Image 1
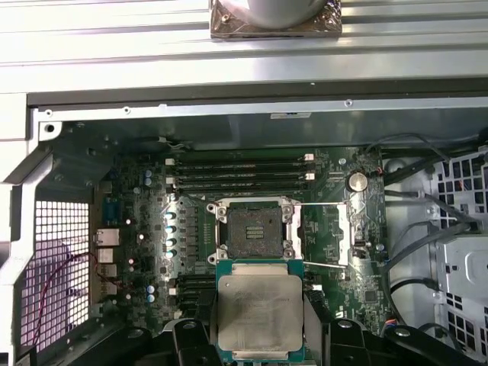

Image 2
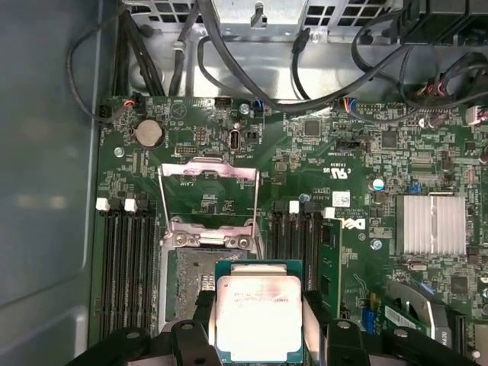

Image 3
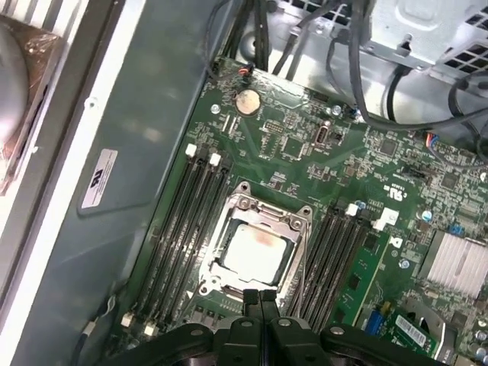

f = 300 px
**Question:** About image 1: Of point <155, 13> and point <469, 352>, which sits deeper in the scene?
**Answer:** point <155, 13>

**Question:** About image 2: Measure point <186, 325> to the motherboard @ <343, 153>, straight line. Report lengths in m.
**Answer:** 0.169 metres

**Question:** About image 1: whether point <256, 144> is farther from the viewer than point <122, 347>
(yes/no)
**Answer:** yes

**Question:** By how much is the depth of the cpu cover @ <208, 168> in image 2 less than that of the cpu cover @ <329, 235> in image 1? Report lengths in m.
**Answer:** 0.102 metres

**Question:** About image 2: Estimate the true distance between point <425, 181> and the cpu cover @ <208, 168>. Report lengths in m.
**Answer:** 0.162 metres

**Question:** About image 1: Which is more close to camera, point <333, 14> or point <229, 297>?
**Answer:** point <229, 297>

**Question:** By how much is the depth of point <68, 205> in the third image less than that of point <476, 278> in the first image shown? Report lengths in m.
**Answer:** 0.132 metres

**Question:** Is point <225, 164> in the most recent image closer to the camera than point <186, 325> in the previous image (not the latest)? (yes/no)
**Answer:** no

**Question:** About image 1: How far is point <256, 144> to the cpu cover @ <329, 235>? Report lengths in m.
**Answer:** 0.125 metres

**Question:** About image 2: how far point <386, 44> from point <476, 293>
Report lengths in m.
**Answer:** 0.204 metres

